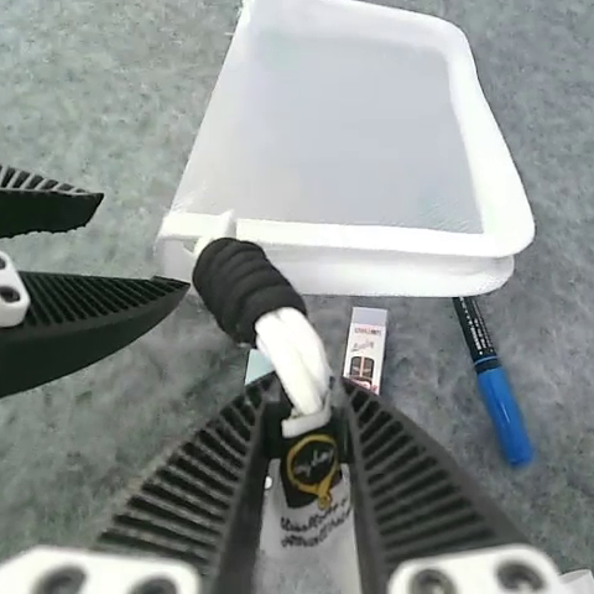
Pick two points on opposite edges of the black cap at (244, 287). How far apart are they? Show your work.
Real size ≈ 1.7 cm
Edge pixels: (210, 311), (274, 267)
Size in the image = √((274 - 210)² + (311 - 267)²) = 78 px
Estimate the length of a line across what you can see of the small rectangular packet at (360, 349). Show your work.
Real size ≈ 1.6 cm
Edge pixels: (345, 348), (384, 351)
Size in the image = √((384 - 345)² + (351 - 348)²) = 39 px
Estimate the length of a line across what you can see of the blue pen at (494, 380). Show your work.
Real size ≈ 1.3 cm
Edge pixels: (478, 386), (506, 376)
Size in the image = √((506 - 478)² + (386 - 376)²) = 30 px
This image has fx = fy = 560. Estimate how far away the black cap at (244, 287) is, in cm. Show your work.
Depth = focal length · real size / size in the image = 560 · 1.7 / 78 = 12.2 cm
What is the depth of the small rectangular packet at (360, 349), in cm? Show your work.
Depth = focal length · real size / size in the image = 560 · 1.6 / 39 = 23.0 cm
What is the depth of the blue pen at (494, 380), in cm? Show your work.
Depth = focal length · real size / size in the image = 560 · 1.3 / 30 = 24.3 cm
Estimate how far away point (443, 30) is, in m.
0.335
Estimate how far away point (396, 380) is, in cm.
24.6
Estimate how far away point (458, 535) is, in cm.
8.3
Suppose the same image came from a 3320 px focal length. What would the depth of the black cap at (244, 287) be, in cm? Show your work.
Depth = focal length · real size / size in the image = 3320 · 1.7 / 78 = 72.4 cm
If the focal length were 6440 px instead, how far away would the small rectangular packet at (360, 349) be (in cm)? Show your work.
Depth = focal length · real size / size in the image = 6440 · 1.6 / 39 = 264.2 cm
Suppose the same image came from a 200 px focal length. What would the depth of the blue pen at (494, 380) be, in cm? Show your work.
Depth = focal length · real size / size in the image = 200 · 1.3 / 30 = 8.7 cm
